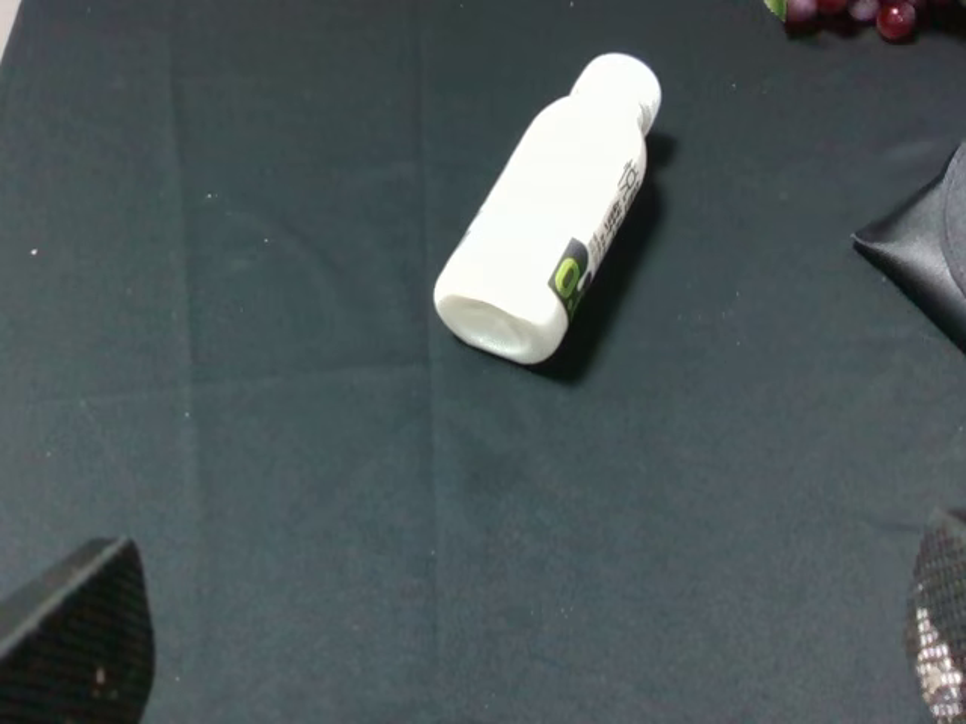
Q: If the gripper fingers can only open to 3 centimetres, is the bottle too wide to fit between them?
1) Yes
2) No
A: 1)
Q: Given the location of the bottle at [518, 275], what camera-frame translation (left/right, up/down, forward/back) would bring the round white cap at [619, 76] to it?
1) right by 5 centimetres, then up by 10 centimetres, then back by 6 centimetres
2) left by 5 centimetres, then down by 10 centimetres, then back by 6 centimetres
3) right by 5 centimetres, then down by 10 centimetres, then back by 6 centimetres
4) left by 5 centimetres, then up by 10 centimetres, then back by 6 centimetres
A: 2)
